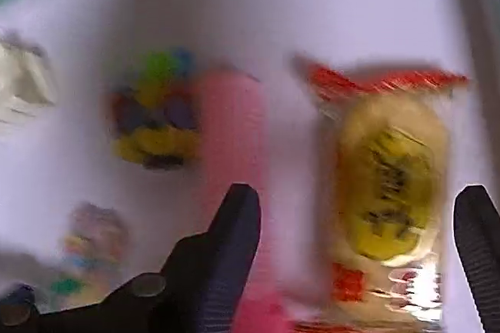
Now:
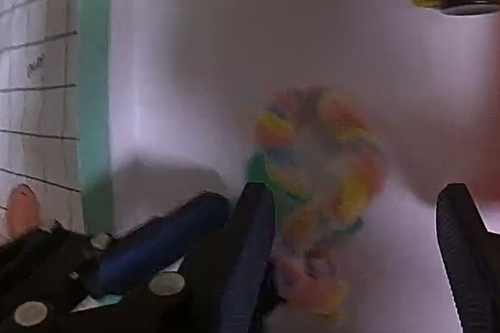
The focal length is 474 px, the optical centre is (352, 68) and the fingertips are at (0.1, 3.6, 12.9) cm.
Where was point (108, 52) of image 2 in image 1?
out of view
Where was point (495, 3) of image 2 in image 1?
[175, 162]
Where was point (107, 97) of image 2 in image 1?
out of view
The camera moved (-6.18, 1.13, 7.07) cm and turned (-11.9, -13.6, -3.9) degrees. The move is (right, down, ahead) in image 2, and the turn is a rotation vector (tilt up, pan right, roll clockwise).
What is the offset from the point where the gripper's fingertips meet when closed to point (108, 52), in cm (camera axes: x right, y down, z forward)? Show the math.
In image 1: out of view, so can't triangulate
Estimated depth ≈ 18.8 cm
Right of the camera ≈ -10.7 cm
Down from the camera ≈ -0.7 cm
From the fingertips = (right, down, depth) − fingertips = (-10.7, -0.7, 18.8) − (0.1, 3.6, 12.9) = (-10.8, -4.3, 5.9) cm
Between the fingers? no
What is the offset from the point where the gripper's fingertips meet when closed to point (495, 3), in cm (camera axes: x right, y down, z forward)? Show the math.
In image 1: (175, 162)
Lens distortion: too large to triangulate
Estimated depth ≈ 11.0 cm
Right of the camera = (x − centre x) × depth ÷ focal length = (495 − 352) × 11.0 ÷ 474 = 3.3 cm
Down from the camera = (y − centre y) × depth ÷ focal length = (3 − 68) × 11.0 ÷ 474 = -1.5 cm
From the fingertips = (right, down, depth) − fingertips = (3.3, -1.5, 11.0) − (0.1, 3.6, 12.9) = (3.2, -5.1, -1.9) cm
Between the fingers? no
